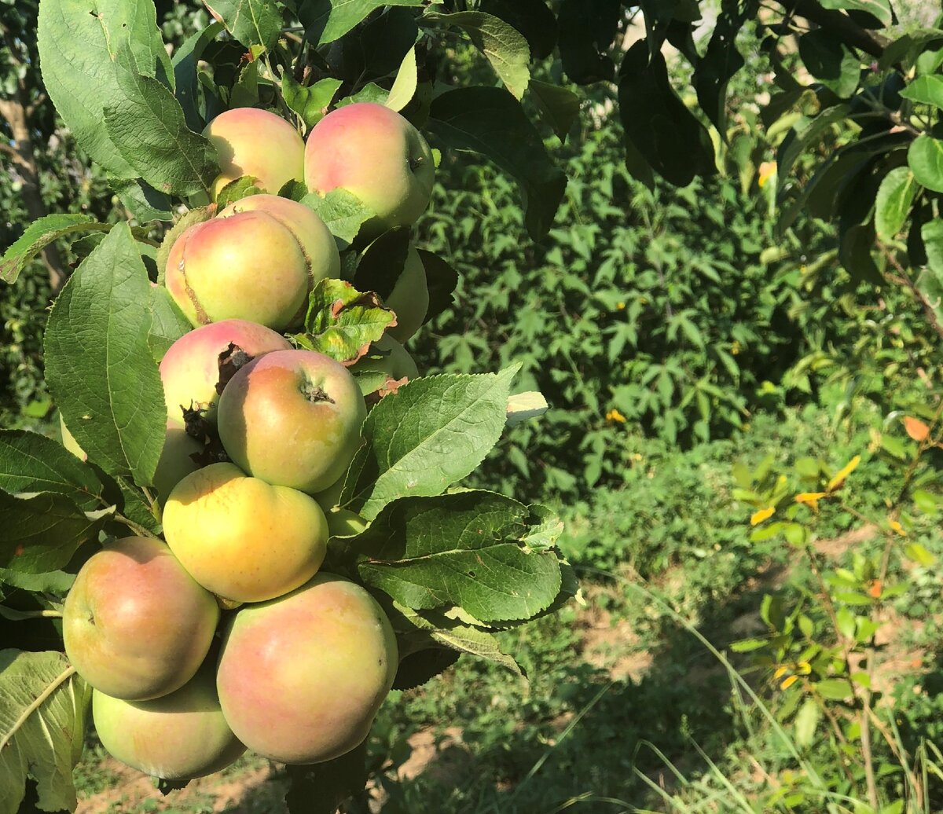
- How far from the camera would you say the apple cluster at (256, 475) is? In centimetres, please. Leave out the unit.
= 53.5
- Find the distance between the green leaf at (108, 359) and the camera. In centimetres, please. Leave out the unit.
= 51.7
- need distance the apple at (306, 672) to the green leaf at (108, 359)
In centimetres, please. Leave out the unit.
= 13.6
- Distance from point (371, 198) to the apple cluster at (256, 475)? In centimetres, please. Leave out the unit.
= 15.4
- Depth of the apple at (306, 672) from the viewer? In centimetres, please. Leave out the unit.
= 51.8
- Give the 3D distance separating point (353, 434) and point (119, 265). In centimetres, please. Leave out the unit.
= 10.9
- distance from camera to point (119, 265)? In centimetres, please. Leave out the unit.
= 51.5
